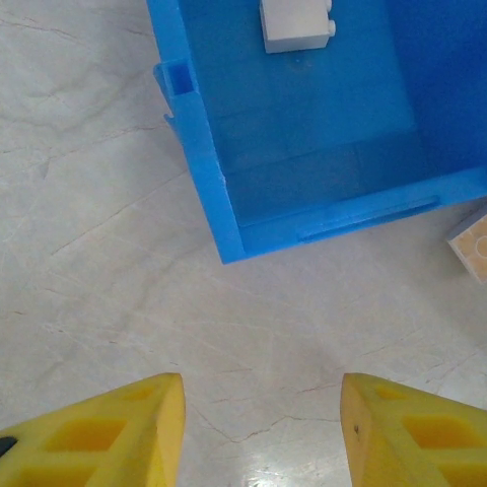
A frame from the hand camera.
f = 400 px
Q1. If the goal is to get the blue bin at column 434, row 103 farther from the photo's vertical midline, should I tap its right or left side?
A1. left

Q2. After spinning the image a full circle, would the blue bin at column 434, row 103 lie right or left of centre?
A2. right

